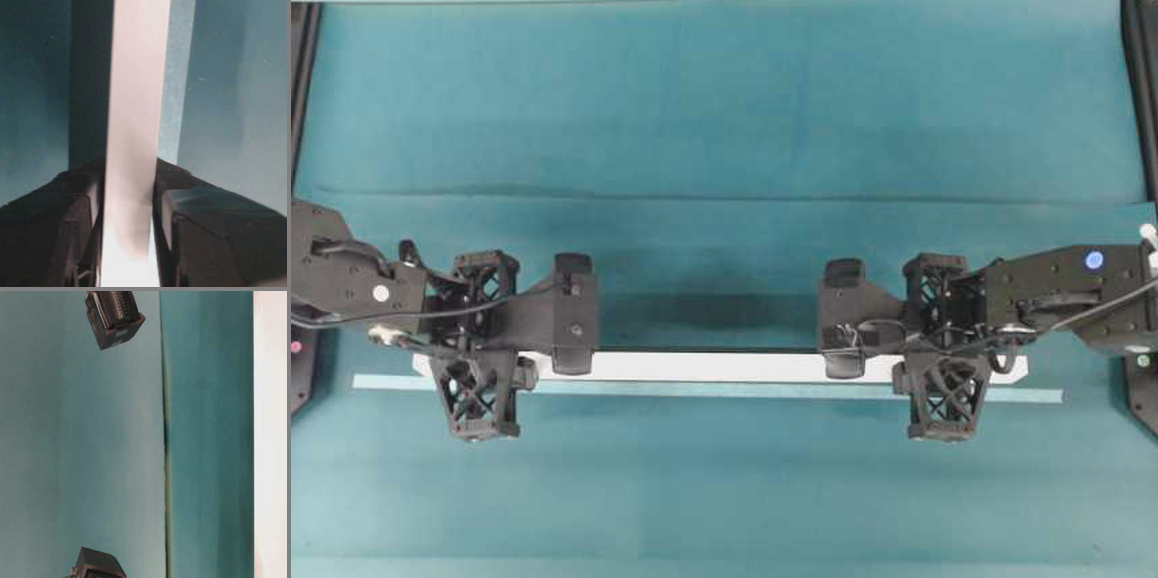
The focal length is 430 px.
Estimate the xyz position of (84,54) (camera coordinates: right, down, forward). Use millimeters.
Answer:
(-23, -34, 167)

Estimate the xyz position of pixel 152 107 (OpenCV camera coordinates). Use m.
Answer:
(0.003, -0.011, 0.126)

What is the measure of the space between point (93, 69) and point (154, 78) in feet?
0.168

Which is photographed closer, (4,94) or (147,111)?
(147,111)

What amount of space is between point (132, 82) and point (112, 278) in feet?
0.211

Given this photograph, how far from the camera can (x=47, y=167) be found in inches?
7.03

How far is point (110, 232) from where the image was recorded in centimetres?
13.6

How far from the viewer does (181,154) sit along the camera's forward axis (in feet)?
0.595

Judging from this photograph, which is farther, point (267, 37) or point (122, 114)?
point (267, 37)

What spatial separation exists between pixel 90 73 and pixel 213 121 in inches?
2.11

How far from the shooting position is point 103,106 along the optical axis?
172 mm

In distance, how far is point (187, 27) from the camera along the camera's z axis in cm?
16.8

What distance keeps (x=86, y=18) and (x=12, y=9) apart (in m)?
0.028

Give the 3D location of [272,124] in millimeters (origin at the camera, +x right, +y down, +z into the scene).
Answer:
(53, -8, 179)

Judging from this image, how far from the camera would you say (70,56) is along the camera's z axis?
0.550 ft

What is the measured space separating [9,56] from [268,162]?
11.4 cm

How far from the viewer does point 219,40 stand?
6.67 inches

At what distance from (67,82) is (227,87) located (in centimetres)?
6.4

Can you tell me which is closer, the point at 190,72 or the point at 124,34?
the point at 124,34

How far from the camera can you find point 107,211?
5.25 inches

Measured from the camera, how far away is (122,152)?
0.129 meters
